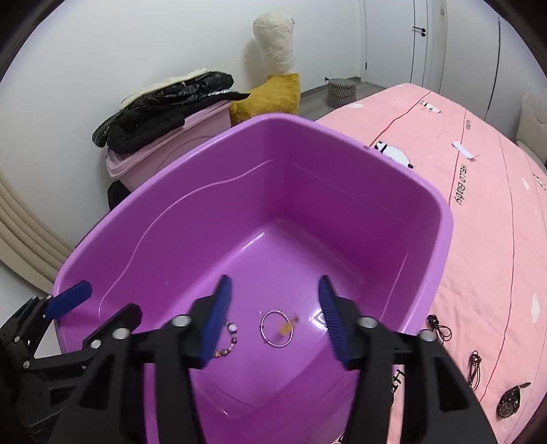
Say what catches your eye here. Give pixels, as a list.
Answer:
- wristwatch (509, 403)
- dark cord necklace (439, 328)
- thin ring bangle (277, 328)
- pink cover (496, 239)

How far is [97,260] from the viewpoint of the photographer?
6.33 inches

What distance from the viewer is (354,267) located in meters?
0.305

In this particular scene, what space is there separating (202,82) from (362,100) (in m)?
0.744

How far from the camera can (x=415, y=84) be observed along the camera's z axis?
1.617m

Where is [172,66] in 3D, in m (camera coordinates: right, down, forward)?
(-0.641, -1.047, 0.886)

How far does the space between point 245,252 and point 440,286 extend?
34.1cm

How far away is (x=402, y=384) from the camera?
0.199 metres

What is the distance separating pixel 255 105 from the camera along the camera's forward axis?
111.9 cm

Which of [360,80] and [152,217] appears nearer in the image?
[152,217]

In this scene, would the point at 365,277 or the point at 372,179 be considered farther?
the point at 365,277

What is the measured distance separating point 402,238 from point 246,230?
0.229 m

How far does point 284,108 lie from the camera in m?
1.264

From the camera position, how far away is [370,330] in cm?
7.1

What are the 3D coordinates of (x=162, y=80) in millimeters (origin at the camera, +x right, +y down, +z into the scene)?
(-698, -954, 907)

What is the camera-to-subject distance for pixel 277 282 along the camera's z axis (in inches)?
12.10

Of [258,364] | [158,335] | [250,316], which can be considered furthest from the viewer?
[250,316]

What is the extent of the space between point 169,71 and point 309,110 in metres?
1.211
